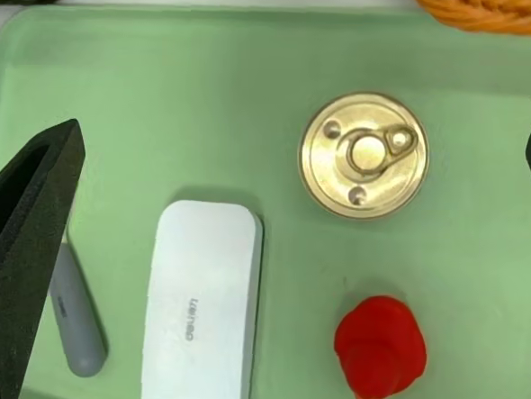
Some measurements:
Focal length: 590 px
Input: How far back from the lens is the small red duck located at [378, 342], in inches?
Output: 11.2 inches.
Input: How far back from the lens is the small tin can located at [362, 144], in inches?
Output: 11.6 inches.
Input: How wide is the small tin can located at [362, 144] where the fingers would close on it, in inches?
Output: The small tin can located at [362, 144]: about 2.5 inches.
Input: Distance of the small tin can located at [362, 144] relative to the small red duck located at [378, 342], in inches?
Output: approx 3.8 inches
